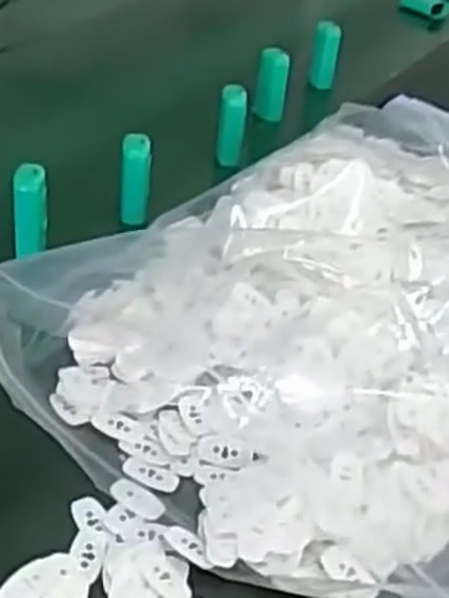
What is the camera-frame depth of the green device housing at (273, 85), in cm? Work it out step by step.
Edge pixels: (277, 47), (266, 123)
True size across the view ≈ 7.8 cm
Apparent size = √((277 − 266)² + (123 − 47)²) = 77 px
Focal length ≈ 890 px
Depth = focal length × true size ÷ apparent size = 890 × 7.8 ÷ 77 = 90.2 cm
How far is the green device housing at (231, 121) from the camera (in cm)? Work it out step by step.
Edge pixels: (235, 84), (227, 169)
True size across the view ≈ 7.7 cm
Apparent size = √((235 − 227)² + (169 − 84)²) = 85 px
Depth = focal length × true size ÷ apparent size = 890 × 7.7 ÷ 85 = 80.6 cm
